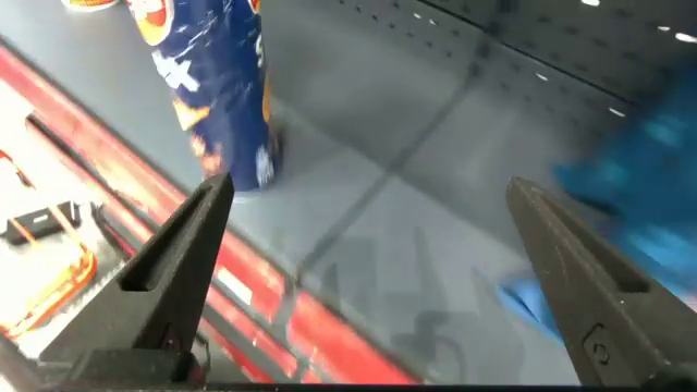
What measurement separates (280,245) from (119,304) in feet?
0.69

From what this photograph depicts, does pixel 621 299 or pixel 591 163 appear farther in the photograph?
pixel 591 163

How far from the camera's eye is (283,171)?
1.054ft

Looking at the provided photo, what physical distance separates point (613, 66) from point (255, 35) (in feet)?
1.03

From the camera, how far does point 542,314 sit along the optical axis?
0.26 meters

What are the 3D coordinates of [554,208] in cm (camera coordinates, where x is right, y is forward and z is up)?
(5.8, 10.1, -0.4)

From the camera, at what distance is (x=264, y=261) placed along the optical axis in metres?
0.28

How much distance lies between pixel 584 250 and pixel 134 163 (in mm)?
342

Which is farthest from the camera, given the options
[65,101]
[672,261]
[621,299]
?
[65,101]

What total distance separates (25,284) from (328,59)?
126.3cm

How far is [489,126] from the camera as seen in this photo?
14.91 inches

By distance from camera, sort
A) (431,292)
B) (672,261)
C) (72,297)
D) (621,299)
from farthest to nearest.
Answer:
(72,297), (431,292), (672,261), (621,299)

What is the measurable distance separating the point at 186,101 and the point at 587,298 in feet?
0.70

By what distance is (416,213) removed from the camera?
0.31 m

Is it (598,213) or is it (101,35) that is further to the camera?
(101,35)

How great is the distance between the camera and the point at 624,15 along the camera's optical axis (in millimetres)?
292

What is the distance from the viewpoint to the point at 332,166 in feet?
1.08

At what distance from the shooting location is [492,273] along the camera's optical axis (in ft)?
0.92

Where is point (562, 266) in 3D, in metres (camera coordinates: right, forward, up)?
(0.054, 0.091, -0.018)

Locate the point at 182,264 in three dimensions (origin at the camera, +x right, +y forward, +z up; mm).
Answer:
(-39, 83, -16)

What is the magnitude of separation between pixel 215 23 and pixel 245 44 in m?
0.02

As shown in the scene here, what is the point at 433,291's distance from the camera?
0.885 feet

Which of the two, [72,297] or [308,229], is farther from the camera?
[72,297]
